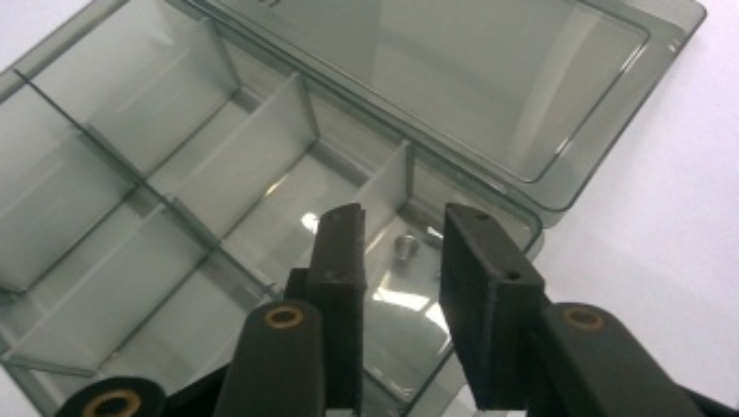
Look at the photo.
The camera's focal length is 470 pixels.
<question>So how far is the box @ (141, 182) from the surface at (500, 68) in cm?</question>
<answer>16 cm</answer>
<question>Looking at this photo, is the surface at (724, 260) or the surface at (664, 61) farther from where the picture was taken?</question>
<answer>the surface at (664, 61)</answer>
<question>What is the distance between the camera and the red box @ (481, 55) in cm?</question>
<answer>not visible</answer>
